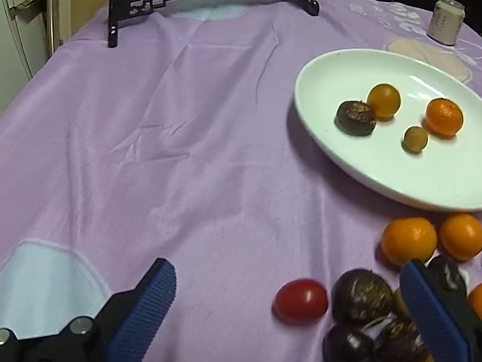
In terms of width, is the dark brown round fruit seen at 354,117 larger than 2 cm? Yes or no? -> yes
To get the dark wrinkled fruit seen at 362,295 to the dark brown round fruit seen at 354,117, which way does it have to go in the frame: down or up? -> up
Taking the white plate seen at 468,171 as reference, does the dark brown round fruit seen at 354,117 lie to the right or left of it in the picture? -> left
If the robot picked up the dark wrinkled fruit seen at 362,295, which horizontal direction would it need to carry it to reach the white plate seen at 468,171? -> right
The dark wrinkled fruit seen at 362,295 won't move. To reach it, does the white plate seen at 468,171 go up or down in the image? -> down
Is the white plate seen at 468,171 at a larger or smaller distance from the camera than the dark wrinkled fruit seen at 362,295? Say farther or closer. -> farther
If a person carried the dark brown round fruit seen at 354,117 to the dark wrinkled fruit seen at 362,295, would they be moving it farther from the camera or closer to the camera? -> closer
